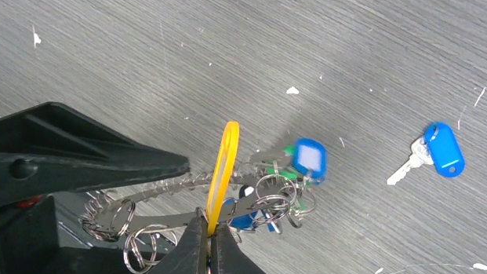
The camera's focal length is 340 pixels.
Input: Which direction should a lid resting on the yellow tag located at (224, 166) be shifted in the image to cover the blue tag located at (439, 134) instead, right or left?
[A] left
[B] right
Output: [B] right
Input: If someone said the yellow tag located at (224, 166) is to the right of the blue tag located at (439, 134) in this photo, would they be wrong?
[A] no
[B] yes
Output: [B] yes
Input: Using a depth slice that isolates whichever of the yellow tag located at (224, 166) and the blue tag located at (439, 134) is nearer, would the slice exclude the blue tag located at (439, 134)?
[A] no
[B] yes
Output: [B] yes
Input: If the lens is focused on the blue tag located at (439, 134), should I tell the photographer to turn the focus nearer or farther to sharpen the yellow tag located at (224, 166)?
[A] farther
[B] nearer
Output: [B] nearer
